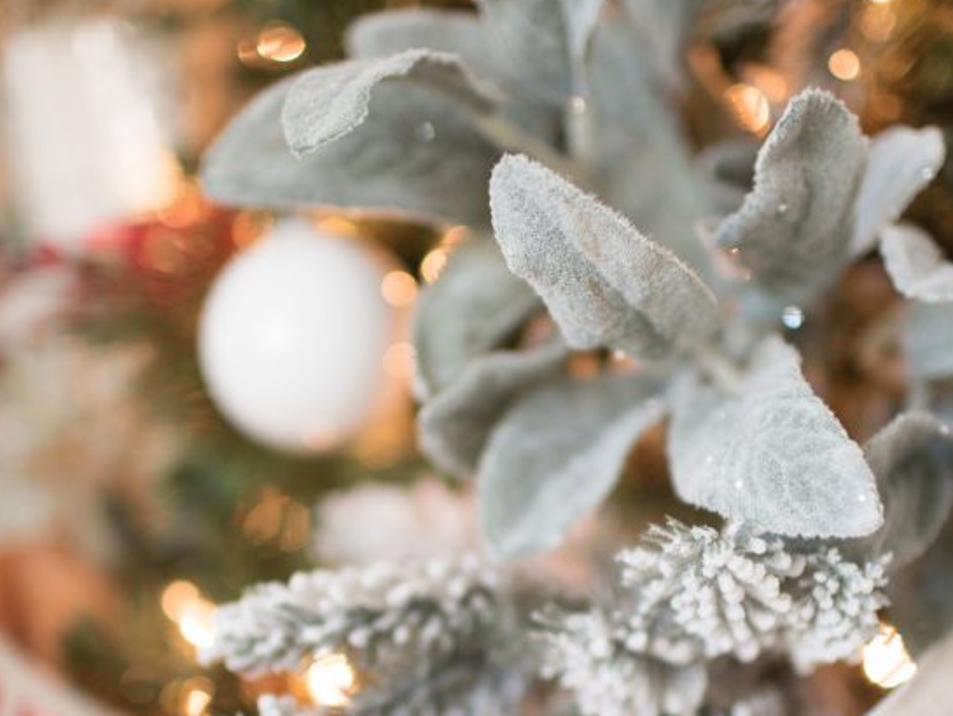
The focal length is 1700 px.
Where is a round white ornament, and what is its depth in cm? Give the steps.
Position in the image: (296, 336)
Edges: (278, 447), (315, 226)
Apparent size = sqrt((315 - 278)**2 + (447 - 226)**2) = 224 px
Actual size ~ 7.7 cm
Distance from the camera = focal length * actual size / apparent size = 1700 * 7.7 / 224 = 58.4 cm
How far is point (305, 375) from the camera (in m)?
0.575
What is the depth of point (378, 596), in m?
0.436
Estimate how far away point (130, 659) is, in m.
0.648
